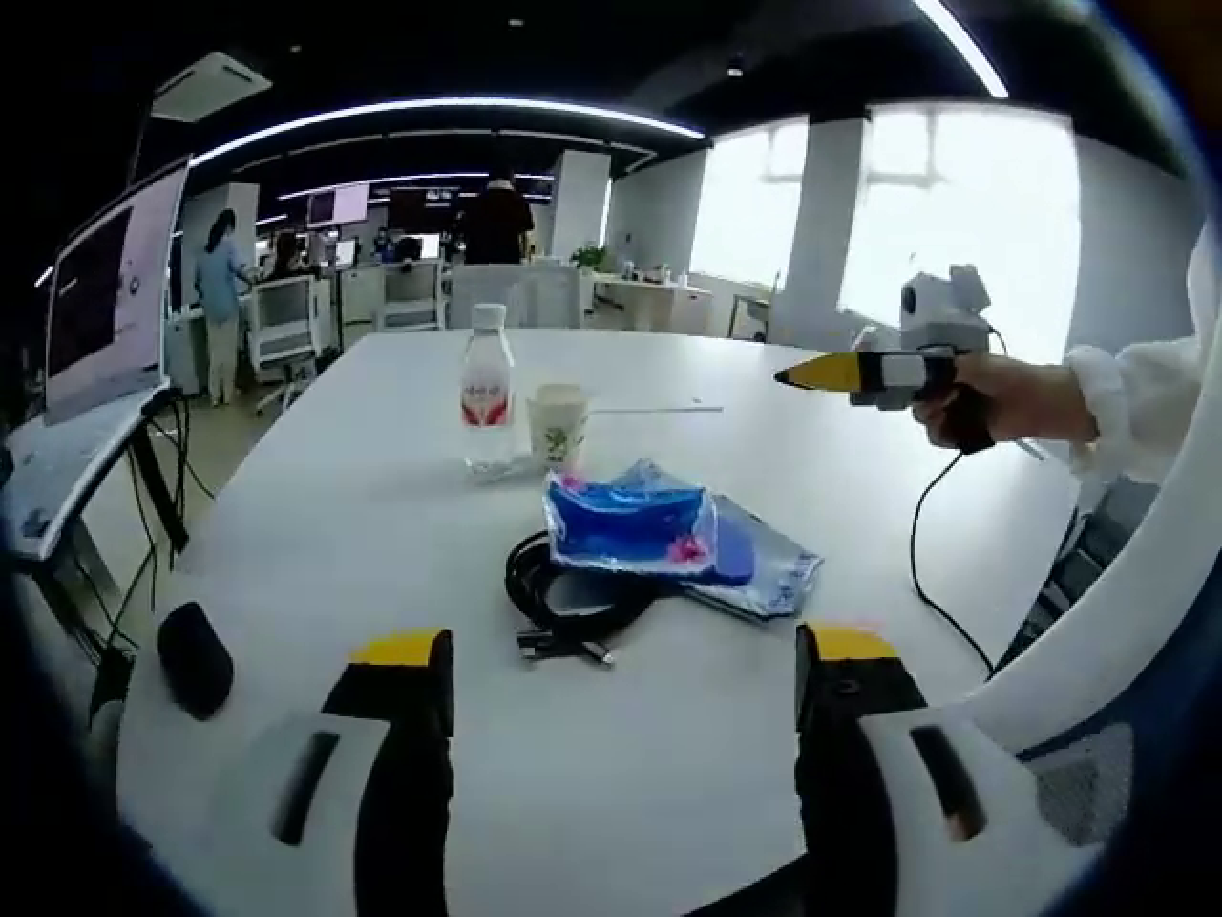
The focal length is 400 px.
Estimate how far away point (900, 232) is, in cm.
192.8
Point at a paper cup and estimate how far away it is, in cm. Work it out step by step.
Location: (558, 411)
Edge pixels: (529, 426), (585, 426)
Apparent size = 585 - 529 = 56 px
Physical size ~ 5.8 cm
Depth = focal length * physical size / apparent size = 400 * 5.8 / 56 = 41.4 cm
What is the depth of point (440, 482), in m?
0.39
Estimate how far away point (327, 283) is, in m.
2.85
